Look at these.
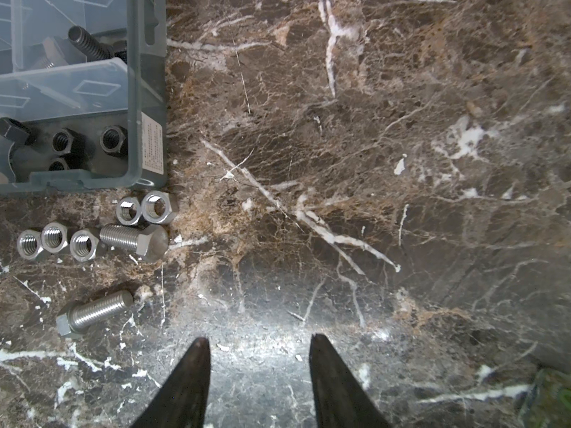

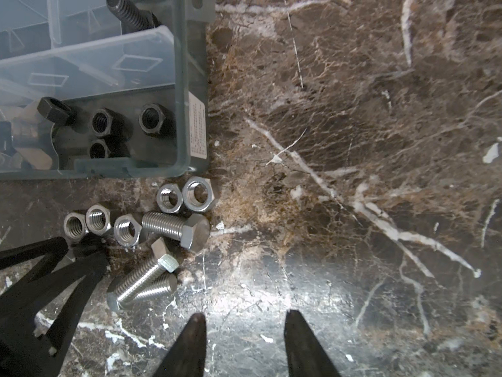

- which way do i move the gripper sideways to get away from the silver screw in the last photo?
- Right.
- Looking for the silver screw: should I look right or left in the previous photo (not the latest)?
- Left.
